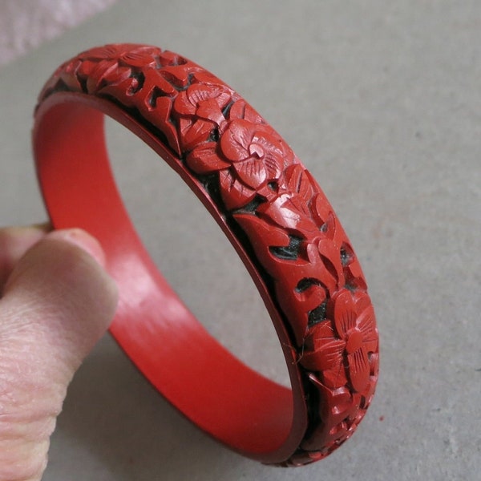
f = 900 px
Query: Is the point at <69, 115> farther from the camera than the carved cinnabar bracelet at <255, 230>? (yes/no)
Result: yes
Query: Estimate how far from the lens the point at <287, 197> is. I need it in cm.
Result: 14.1 cm
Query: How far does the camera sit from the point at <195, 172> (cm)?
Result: 14.1 cm
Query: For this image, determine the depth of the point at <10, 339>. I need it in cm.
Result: 15.9 cm
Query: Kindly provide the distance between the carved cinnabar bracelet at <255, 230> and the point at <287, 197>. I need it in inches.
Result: 0.3 in
